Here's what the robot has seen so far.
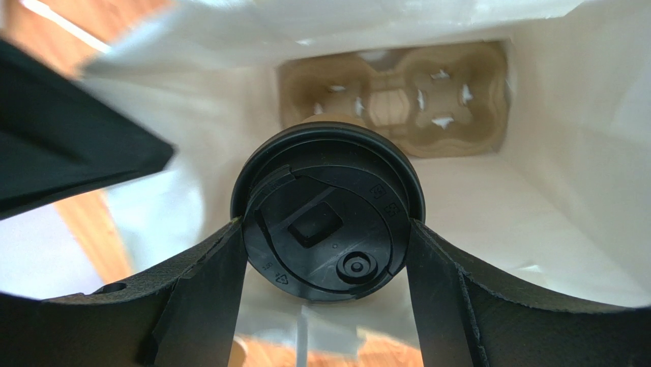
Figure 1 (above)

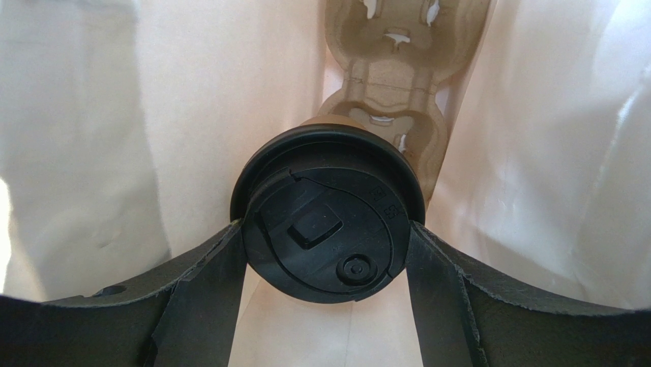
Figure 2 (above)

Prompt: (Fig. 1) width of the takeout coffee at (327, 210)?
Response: 3.0 in

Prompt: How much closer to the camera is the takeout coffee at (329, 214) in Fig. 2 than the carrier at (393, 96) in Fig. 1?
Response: 7.5 in

